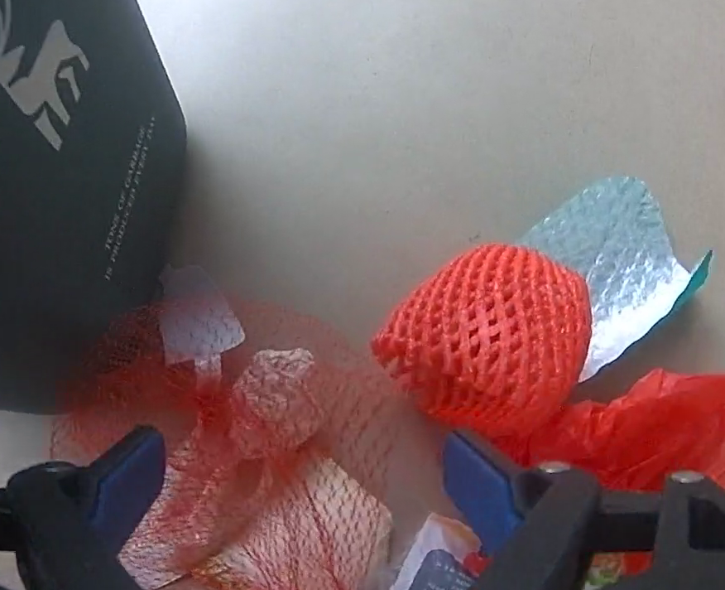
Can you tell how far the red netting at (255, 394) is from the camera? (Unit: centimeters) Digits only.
23.7
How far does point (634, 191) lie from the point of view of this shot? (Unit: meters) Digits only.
0.255
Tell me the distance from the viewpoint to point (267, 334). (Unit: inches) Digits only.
9.7
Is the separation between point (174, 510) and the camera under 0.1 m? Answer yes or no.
no
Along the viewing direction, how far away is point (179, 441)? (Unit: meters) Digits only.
0.232
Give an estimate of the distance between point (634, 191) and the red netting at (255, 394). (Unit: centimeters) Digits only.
18.6
